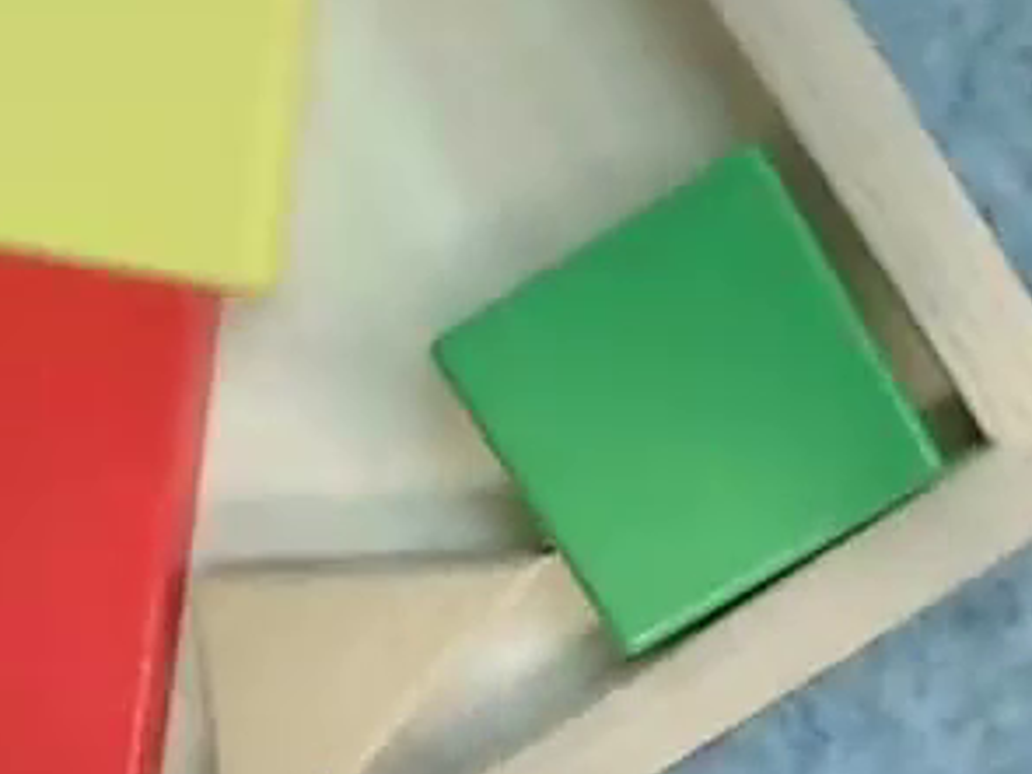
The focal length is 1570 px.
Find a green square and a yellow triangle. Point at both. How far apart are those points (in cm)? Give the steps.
Green square: at (694, 411), depth ≈ 14.6 cm
Yellow triangle: at (19, 26), depth ≈ 13.9 cm
Gap in the image plane ≈ 6.8 cm
Depth gap = 14.6 − 13.9 = 0.7 cm
Distance = √(gap in the image plane² + depth gap²) = √(6.8² + 0.7²) = 6.8 cm
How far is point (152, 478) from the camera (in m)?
0.149
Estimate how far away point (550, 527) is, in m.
0.149
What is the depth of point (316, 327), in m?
0.153
